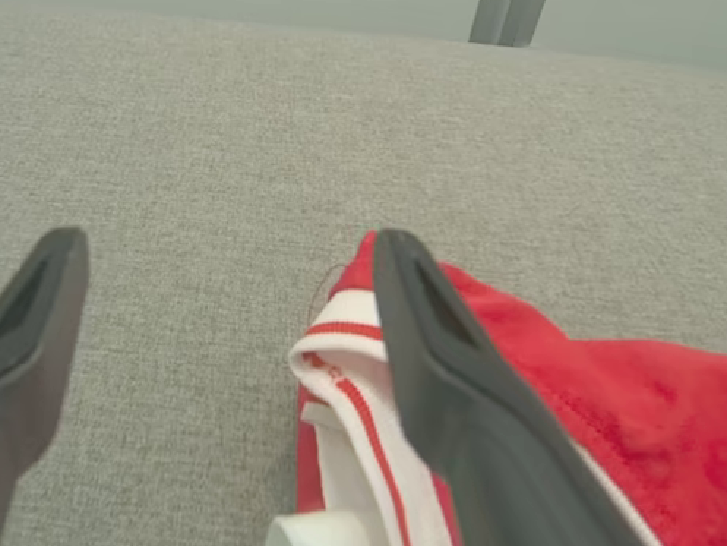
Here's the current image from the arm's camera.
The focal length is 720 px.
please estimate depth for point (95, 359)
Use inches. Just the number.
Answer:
8.0
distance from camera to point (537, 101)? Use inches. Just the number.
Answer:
15.0
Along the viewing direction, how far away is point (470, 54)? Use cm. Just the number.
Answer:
43.0
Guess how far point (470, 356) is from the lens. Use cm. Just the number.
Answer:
8.6
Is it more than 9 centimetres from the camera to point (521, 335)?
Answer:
yes
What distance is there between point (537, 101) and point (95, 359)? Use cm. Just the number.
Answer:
26.9
